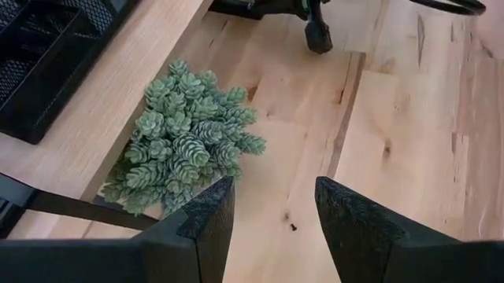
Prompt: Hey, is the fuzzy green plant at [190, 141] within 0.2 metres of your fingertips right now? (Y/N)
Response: Y.

